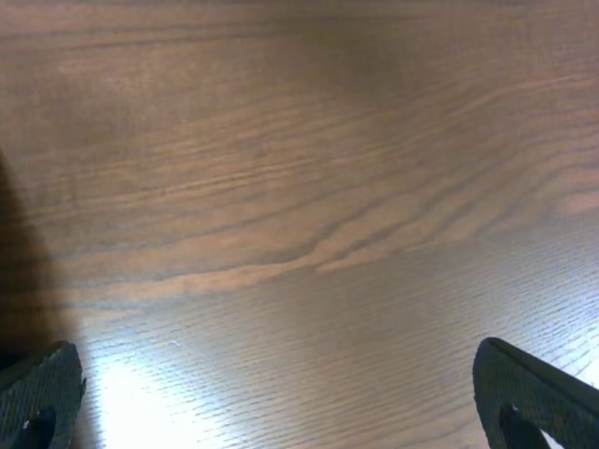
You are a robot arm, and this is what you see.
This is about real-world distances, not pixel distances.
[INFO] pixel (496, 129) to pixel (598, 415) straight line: 14 inches
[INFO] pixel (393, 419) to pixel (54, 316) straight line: 11 inches
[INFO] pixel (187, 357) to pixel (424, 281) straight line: 8 inches
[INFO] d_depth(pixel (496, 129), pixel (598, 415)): 12 inches
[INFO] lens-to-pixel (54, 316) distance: 11 inches
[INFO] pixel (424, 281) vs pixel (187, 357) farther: Pixel (424, 281)
